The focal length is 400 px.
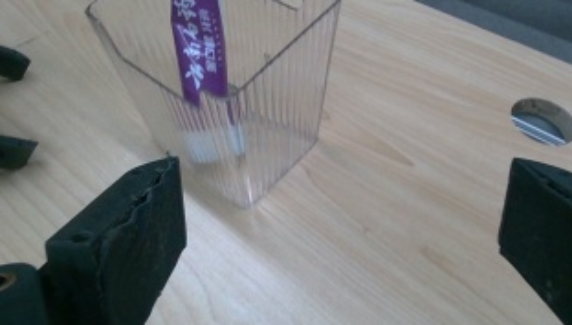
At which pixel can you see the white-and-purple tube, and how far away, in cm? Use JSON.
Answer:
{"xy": [197, 32], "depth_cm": 23.3}

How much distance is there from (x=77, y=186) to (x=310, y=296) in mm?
172

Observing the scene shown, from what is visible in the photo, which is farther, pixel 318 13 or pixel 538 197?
pixel 318 13

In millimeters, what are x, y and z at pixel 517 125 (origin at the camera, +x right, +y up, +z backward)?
(183, 29, -304)

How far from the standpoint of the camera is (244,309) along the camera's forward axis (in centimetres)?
22.5

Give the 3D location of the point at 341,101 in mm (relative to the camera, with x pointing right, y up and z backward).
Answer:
(45, 49, -317)

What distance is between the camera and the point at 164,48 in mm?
265

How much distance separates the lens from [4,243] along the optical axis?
0.25 meters

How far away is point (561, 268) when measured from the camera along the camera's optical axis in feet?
0.24

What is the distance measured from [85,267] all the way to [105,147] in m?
0.25

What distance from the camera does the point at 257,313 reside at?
0.22m

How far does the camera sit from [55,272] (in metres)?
0.06

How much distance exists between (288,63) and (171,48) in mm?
109

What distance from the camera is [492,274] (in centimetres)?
23.3

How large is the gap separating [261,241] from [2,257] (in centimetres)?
15.3

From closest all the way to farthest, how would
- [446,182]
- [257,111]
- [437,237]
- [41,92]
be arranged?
1. [257,111]
2. [437,237]
3. [446,182]
4. [41,92]

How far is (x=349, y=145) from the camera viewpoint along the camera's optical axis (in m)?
0.29

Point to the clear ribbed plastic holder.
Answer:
[277, 114]
